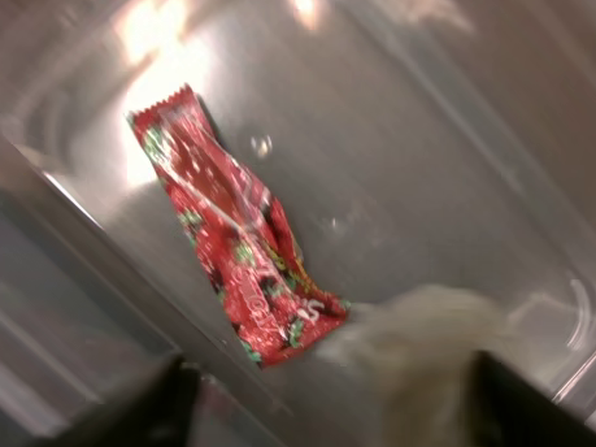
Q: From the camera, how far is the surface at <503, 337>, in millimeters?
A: 218
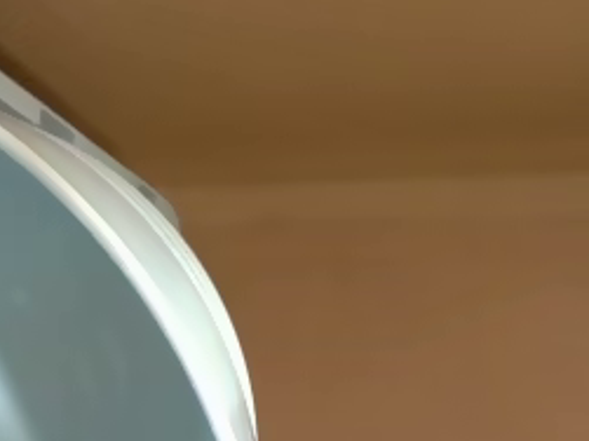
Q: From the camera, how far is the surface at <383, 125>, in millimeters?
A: 443
